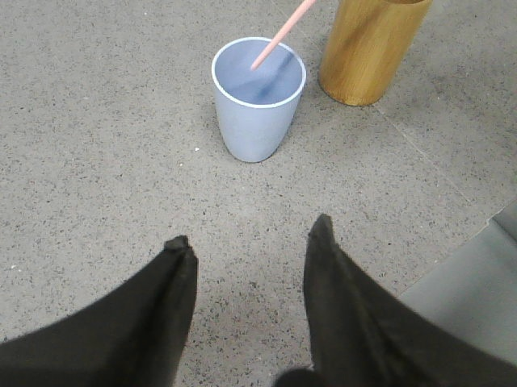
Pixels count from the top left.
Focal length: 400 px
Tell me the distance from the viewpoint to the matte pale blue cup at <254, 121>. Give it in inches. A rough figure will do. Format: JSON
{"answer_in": 13}
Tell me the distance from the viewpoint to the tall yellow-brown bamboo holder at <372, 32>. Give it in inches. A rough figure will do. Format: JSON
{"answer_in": 15}
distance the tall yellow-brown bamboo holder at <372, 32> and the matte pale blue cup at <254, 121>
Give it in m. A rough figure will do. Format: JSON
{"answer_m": 0.15}
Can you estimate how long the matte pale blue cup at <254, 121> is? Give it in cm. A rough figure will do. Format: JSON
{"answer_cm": 11}
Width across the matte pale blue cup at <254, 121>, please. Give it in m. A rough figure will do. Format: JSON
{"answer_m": 0.07}
